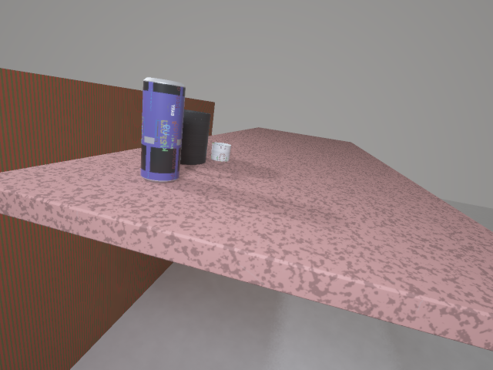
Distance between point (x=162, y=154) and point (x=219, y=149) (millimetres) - 213 mm
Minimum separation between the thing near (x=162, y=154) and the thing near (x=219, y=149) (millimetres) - 164 mm
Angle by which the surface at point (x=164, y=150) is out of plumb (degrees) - 0°
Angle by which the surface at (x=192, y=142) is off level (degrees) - 89°
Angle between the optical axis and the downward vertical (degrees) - 74°
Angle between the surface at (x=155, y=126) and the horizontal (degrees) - 90°
